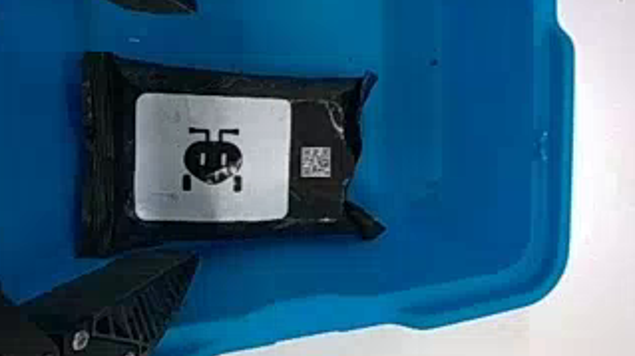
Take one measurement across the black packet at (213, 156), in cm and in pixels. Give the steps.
Real size ≈ 12.0 cm
Opposite edges: (86, 154), (357, 160)
Size in pixels = sqrt((357 - 86)^2 + (160 - 154)^2) = 271 px
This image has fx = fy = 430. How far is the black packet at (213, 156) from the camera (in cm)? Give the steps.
Distance from the camera = focal length * real size / size in pixels = 430 * 12.0 / 271 = 19.0 cm
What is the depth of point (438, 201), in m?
0.25
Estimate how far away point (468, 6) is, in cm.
22.6
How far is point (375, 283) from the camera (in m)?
0.18
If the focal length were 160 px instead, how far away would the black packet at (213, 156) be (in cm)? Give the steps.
Distance from the camera = focal length * real size / size in pixels = 160 * 12.0 / 271 = 7.1 cm
